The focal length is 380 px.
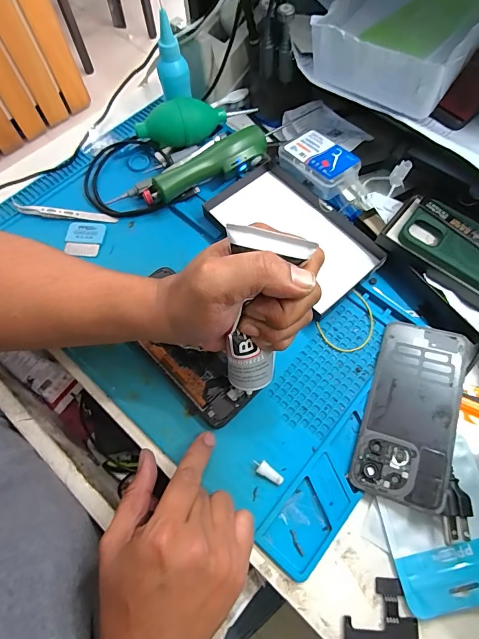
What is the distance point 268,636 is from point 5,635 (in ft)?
2.83

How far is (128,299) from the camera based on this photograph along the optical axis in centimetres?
27.7

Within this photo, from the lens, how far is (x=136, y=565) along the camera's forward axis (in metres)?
0.24

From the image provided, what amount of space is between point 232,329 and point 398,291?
214 mm

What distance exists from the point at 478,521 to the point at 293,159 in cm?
38.0

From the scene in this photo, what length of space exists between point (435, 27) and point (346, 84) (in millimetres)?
97

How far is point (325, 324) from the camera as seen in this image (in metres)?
0.37

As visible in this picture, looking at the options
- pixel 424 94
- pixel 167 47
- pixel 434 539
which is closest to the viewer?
pixel 434 539

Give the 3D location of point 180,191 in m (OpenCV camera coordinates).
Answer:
(-0.063, -0.140, 0.418)

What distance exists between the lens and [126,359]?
0.37 m

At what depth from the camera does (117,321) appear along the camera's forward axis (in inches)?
11.09

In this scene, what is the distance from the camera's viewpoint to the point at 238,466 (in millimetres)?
322

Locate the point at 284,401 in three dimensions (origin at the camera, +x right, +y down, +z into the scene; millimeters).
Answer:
(42, 75, 346)

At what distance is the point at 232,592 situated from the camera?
0.26 m

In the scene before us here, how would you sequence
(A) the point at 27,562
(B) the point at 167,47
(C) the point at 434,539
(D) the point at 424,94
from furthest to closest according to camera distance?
(B) the point at 167,47 → (D) the point at 424,94 → (C) the point at 434,539 → (A) the point at 27,562

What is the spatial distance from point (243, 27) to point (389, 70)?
0.20 meters

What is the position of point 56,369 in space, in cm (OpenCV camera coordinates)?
(-19.7, 5.4, 42.9)

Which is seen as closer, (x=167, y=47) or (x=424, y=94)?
(x=424, y=94)

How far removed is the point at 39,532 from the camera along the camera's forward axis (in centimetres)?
28.7

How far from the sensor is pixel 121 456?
420 millimetres

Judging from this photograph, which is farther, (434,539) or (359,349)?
(359,349)

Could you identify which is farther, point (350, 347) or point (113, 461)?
point (113, 461)

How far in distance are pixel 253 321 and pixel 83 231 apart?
260mm
